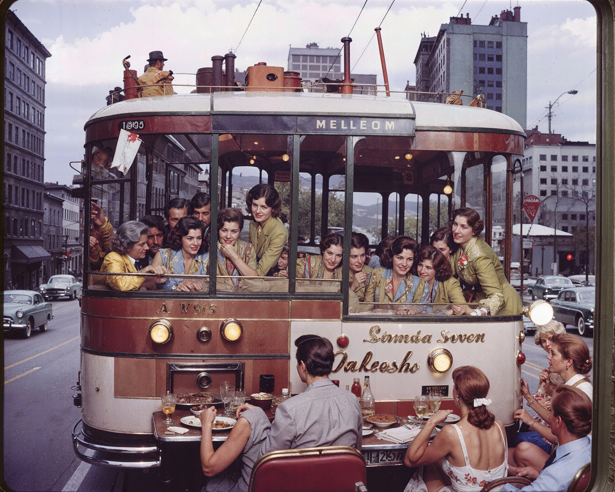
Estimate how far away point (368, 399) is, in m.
4.223
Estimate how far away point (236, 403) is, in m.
3.990
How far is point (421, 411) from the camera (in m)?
4.090
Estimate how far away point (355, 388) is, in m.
4.277
